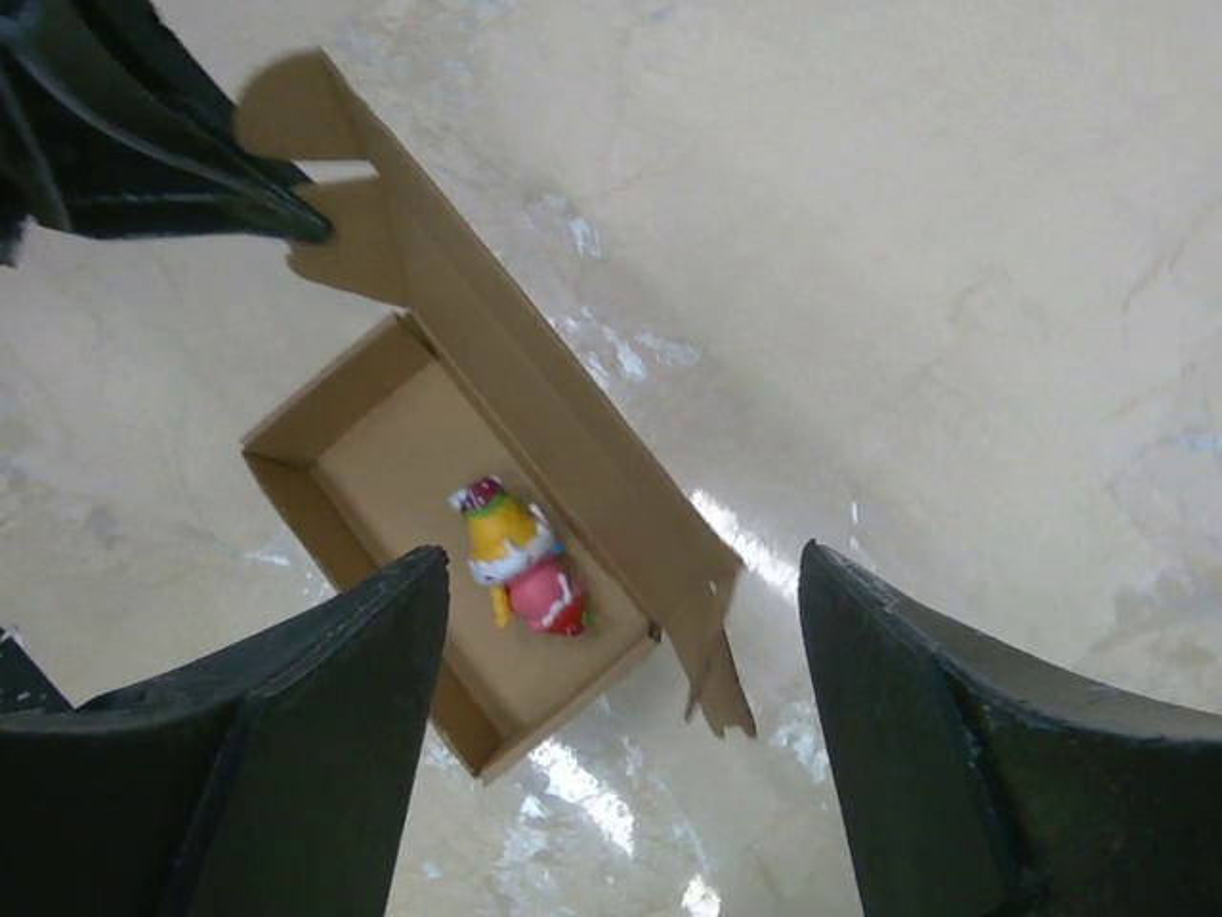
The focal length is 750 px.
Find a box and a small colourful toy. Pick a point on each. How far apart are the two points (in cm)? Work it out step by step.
Box: at (541, 434), depth ≈ 27.3 cm
Small colourful toy: at (516, 562), depth ≈ 32.2 cm
Offset across the image ≈ 5.5 cm
Depth offset = 32.2 − 27.3 = 4.9 cm
Distance = √(offset across the image² + depth offset²) = √(5.5² + 4.9²) = 7.4 cm
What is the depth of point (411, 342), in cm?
35.8
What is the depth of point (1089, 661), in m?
0.332
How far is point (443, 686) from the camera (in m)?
0.335
